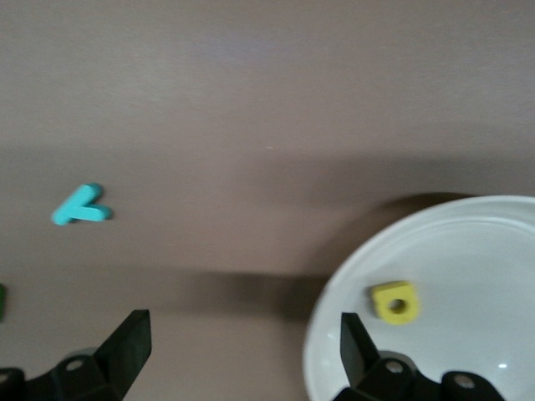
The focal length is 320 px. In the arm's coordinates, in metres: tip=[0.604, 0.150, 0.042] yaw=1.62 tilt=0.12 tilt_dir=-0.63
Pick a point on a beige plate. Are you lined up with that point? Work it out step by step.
Beige plate: at (468, 242)
Going straight down, the gripper lands at: (257, 278)
Offset right in the picture: about 0.126 m
Offset up in the picture: about 0.029 m
Picture right, in the arm's axes = (cos(yaw), sin(yaw)) = (cos(1.62), sin(1.62)) = (-0.049, 0.999)
Picture up, in the arm's axes = (-sin(yaw), cos(yaw)) = (-0.999, -0.049)
Move = offset right * picture right + offset up * picture up = 0.126 * (-0.049, 0.999) + 0.029 * (-0.999, -0.049) = (-0.035, 0.124) m
New position = tip + move = (0.604, 0.150) + (-0.035, 0.124) = (0.569, 0.274) m
Distance to move = sqrt((-0.035)^2 + 0.124^2) = 0.129 m
Lined up (within 0.02 m)? 0.129 >= 0.02, so no
